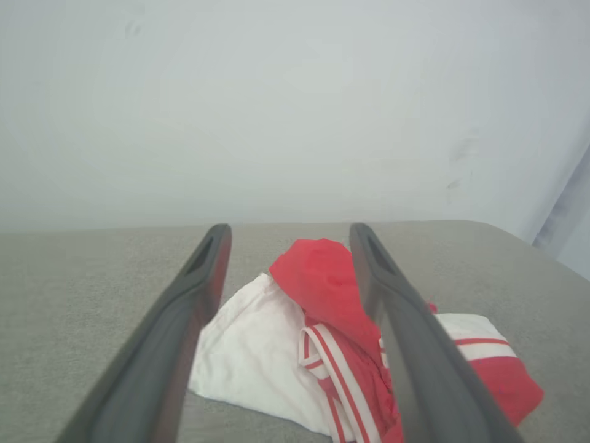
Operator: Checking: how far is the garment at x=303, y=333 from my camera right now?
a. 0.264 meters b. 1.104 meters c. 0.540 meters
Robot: a. 0.264 meters
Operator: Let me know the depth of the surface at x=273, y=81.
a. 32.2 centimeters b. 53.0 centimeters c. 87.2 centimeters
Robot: b. 53.0 centimeters
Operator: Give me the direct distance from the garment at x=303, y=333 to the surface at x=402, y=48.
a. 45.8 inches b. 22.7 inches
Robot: b. 22.7 inches
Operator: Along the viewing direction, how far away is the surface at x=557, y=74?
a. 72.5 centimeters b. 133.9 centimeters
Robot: a. 72.5 centimeters
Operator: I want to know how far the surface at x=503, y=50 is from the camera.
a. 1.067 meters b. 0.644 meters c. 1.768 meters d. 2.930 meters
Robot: b. 0.644 meters
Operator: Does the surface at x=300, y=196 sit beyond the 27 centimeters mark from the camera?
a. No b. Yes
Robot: b. Yes
